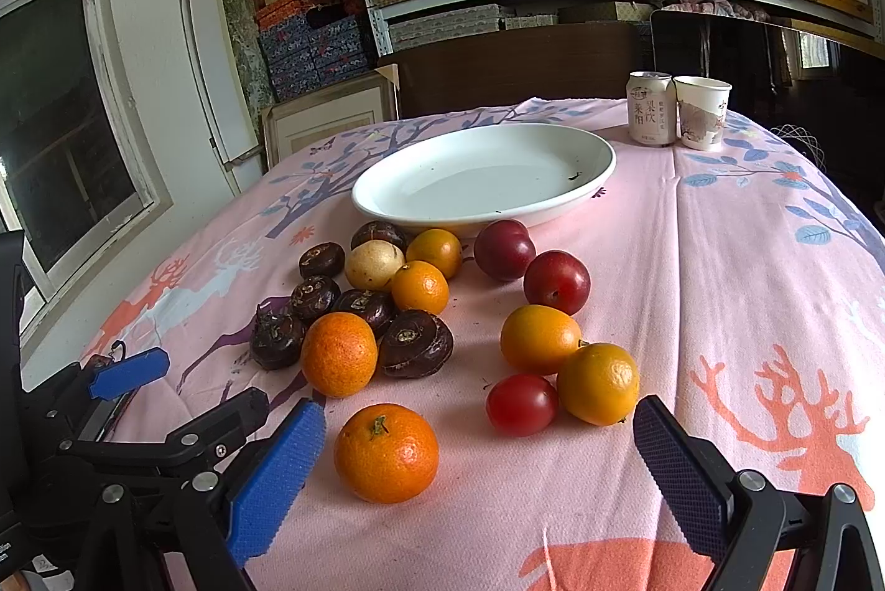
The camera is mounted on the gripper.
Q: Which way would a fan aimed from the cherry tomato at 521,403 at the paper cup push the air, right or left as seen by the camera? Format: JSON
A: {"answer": "right"}
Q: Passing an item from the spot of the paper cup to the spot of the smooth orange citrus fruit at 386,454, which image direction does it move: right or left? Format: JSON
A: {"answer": "left"}
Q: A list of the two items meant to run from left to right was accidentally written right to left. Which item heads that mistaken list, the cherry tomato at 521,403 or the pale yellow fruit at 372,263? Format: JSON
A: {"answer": "the cherry tomato"}
